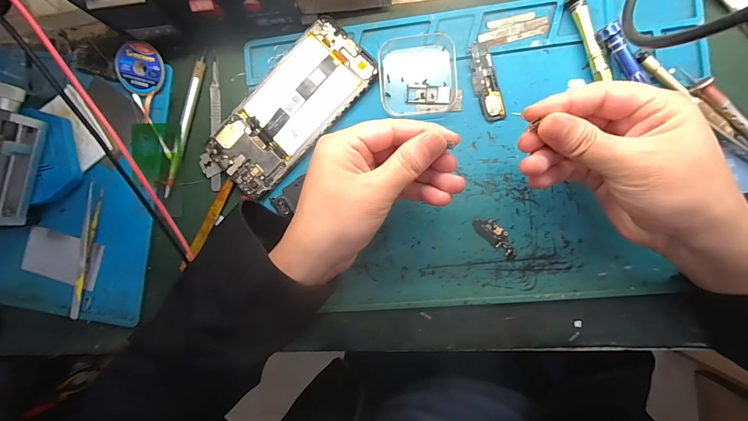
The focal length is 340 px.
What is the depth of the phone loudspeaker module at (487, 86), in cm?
28.7
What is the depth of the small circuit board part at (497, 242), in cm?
28.4
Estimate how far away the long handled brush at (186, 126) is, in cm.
31.5
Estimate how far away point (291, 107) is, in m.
0.294
